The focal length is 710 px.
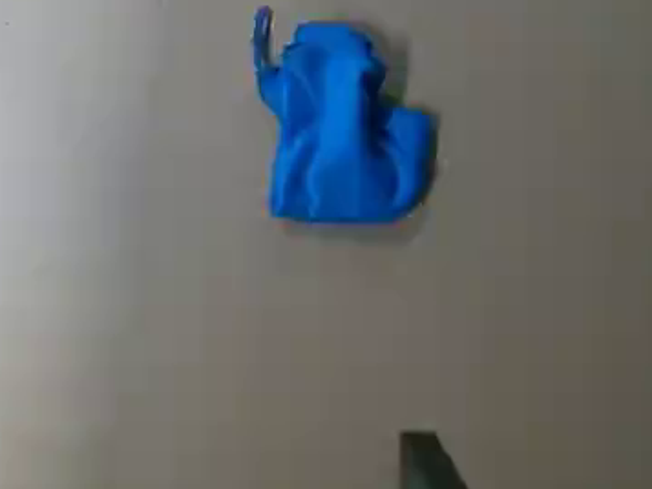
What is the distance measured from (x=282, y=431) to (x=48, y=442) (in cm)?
19.5

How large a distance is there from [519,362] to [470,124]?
19.7cm

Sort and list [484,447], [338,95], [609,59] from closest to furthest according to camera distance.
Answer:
[338,95]
[609,59]
[484,447]

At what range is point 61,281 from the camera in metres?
0.543

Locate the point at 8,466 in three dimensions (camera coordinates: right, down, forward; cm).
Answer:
(-26.7, 18.7, 57.9)

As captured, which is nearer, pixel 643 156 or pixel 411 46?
pixel 411 46

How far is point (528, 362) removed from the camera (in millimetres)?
599

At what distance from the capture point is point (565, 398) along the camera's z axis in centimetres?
61.1

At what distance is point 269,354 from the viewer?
1.891 ft

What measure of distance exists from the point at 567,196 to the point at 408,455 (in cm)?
46.9

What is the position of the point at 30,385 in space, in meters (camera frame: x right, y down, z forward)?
(-0.242, 0.117, 0.563)

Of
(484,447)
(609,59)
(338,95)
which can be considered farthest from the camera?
(484,447)

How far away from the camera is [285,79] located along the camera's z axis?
0.503m

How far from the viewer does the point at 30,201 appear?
52.5 cm

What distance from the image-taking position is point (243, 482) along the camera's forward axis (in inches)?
23.74

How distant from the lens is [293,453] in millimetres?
600

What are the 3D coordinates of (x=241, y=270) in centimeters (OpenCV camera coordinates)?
(-6.7, 2.0, 55.6)

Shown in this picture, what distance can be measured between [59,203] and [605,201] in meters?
0.421

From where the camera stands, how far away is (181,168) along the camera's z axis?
53.1 cm

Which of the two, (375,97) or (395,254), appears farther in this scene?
(395,254)

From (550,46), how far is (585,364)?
0.254m

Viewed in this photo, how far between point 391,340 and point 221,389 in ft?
0.468

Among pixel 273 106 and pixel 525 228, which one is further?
pixel 525 228
